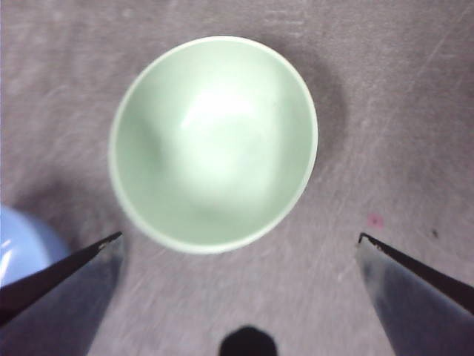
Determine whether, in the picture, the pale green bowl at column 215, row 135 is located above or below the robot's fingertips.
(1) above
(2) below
(1)
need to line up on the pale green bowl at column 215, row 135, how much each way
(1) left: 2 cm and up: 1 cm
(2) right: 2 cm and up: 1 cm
(1)
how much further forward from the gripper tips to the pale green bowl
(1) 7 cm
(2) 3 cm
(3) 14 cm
(3)
